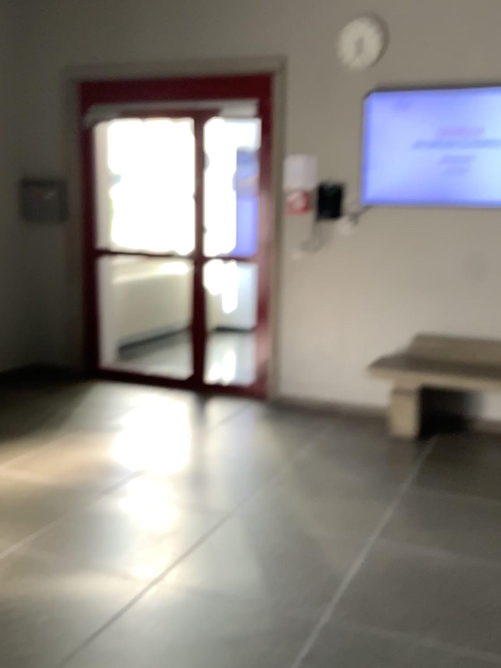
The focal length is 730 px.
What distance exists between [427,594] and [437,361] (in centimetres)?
231

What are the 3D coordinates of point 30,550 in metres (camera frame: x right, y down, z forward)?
(-0.92, 0.90, 3.09)

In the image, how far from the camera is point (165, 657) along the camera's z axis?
92.7 inches

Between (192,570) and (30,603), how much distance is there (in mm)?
612

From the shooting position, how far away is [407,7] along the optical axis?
15.5 feet

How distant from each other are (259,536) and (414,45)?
3313 mm

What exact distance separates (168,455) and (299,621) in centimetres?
186

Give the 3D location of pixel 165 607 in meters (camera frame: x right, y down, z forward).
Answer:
(-0.31, 0.98, 2.65)

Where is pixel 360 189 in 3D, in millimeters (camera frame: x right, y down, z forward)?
(748, -980, 4955)

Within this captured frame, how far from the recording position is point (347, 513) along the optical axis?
3.47 metres

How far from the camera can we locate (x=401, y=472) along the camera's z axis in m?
4.03

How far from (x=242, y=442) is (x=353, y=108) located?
93.3 inches

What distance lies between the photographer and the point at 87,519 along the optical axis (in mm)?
3378

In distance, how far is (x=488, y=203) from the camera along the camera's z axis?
15.1 feet

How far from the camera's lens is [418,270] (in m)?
4.94

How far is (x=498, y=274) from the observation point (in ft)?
15.5

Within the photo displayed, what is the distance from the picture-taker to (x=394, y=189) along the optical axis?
4.86 metres
